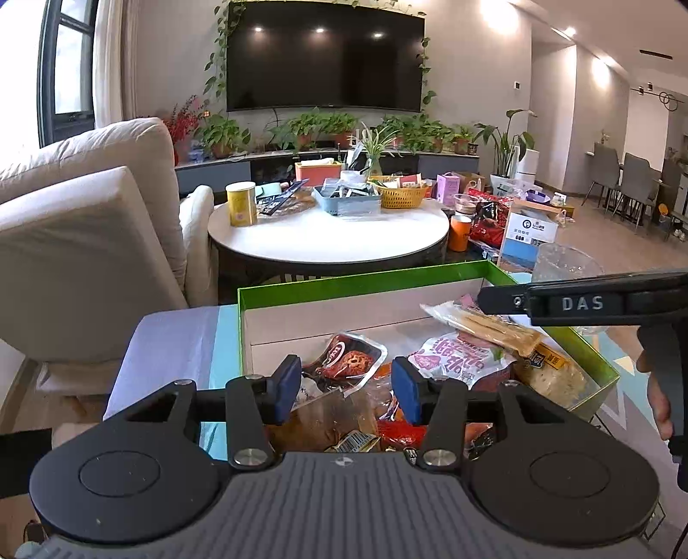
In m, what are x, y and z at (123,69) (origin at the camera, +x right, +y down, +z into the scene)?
(-1.483, -1.487, 1.408)

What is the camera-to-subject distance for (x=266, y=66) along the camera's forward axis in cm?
186.7

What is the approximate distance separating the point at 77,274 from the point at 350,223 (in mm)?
692

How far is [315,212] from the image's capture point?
3.160ft

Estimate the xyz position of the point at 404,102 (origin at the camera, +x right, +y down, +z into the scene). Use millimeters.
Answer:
(501, -1516, 2284)

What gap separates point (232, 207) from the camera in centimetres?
85.7

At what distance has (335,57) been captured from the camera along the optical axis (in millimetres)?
1953

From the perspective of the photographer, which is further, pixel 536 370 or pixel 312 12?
pixel 312 12

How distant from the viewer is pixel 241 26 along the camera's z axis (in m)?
1.64

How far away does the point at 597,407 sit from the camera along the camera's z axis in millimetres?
189

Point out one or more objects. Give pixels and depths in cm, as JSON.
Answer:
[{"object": "round white table", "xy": [327, 234], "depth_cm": 81.7}, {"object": "beige armchair", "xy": [86, 241], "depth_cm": 35.7}, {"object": "green-rimmed box", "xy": [361, 280], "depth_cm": 31.0}, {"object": "tan packet", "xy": [486, 325], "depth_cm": 25.5}, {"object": "yellow can", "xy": [242, 203], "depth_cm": 85.3}, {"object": "red-brown packet", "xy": [344, 359], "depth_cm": 27.1}]

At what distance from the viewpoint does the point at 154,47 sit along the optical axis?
1523 mm

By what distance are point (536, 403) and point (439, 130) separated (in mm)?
2750

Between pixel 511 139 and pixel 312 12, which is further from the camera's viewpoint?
pixel 511 139

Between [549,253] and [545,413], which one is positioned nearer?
[545,413]

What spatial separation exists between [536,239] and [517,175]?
7.954ft

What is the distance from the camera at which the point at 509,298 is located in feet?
0.54

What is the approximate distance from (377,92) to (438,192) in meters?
0.94
